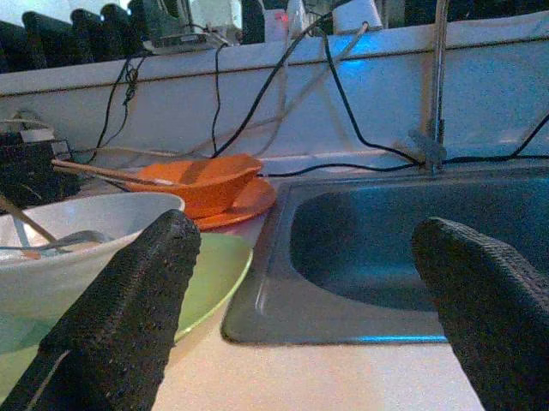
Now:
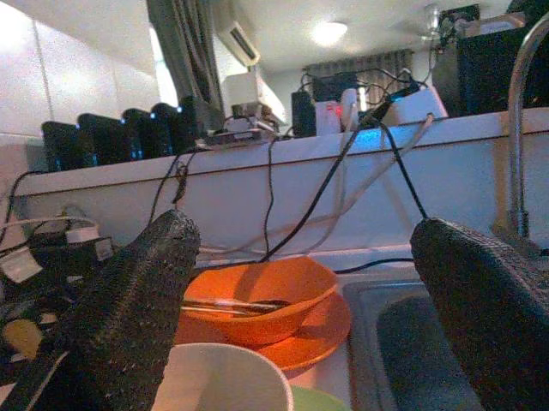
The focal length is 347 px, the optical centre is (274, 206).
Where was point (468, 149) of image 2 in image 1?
[398, 61]
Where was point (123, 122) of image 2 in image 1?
[71, 23]
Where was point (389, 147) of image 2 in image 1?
[325, 57]
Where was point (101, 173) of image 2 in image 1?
[52, 76]
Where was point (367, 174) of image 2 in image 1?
[306, 83]
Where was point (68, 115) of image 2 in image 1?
[12, 13]
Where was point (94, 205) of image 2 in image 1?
[48, 108]
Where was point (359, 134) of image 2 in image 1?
[300, 42]
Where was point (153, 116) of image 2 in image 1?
[102, 18]
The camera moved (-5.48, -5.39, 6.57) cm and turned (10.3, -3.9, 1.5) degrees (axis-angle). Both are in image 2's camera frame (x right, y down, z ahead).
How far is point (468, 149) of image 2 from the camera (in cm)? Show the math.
Match in image 1: (398, 61)
Lens distortion: small
With the camera's turn undone = (398, 61) rotated by (-10.3, 3.9, -1.5) degrees = (414, 124)
Disparity in x = 414 - 468 = -54 px
Pixels from centre = 414 - 274 = 140 px
Depth = (focal length * move right - pixels from centre * move ahead) / disparity = (347 * (-5.48) - 140 * 6.57) / (-54) = (-1901.56 - 919.8) / (-54) = -2821.36 / (-54) = 52.2 cm
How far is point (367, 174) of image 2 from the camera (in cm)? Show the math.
Match in image 1: (306, 83)
Lens distortion: small
With the camera's turn undone = (306, 83) rotated by (-10.3, 3.9, -1.5) degrees = (326, 148)
Disparity in x = 326 - 367 = -41 px
Pixels from centre = 326 - 274 = 52 px
Depth = (focal length * move right - pixels from centre * move ahead) / disparity = (347 * (-5.48) - 52 * 6.57) / (-41) = (-1901.56 - 341.64) / (-41) = -2243.2 / (-41) = 54.7 cm
